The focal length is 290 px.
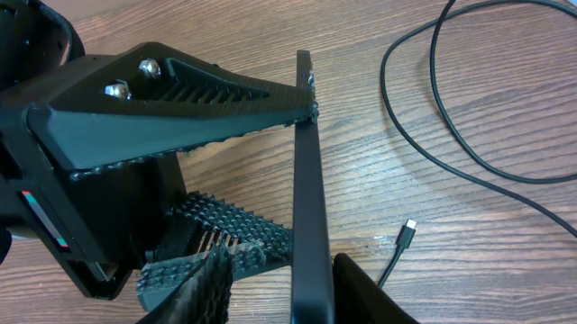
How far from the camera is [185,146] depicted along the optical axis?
8.8cm

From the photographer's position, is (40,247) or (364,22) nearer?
(364,22)

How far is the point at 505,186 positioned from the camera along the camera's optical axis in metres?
0.276

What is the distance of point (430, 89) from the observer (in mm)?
315

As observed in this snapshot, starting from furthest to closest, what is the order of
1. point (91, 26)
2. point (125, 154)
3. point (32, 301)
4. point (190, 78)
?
point (91, 26)
point (32, 301)
point (190, 78)
point (125, 154)

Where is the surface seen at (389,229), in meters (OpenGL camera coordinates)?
(0.103, -0.068, -0.290)

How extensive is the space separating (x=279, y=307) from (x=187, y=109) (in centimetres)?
26.8

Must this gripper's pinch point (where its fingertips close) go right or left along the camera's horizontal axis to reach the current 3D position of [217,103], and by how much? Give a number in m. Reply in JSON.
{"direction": "left", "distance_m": 0.021}

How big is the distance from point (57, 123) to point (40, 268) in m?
0.418

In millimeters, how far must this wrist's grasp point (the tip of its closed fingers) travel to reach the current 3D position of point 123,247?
74

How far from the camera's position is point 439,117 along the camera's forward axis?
0.306 m

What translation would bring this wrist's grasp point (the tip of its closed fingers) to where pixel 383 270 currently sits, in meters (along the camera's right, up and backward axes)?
(0.095, -0.072, -0.188)

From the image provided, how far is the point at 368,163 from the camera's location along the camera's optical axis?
1.020ft

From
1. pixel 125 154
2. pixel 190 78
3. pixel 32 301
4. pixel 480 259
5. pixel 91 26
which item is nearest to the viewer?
pixel 125 154

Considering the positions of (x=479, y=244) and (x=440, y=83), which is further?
(x=440, y=83)

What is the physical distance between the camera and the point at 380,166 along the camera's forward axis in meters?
0.307

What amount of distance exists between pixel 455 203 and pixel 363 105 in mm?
137

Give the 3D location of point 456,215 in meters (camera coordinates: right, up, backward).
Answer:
(0.164, -0.053, -0.280)

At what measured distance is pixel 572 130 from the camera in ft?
0.902

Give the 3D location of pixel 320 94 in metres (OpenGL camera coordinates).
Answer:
(0.040, 0.077, -0.343)

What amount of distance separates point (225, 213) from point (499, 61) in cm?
32.5

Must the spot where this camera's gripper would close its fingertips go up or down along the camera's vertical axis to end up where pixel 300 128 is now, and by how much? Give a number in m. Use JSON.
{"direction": "up", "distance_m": 0.046}

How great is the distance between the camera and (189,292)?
66mm

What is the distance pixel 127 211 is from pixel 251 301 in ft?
0.724

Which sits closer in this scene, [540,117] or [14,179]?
[14,179]

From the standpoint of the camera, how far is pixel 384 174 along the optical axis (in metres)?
0.304

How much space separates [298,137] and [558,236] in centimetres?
29.7
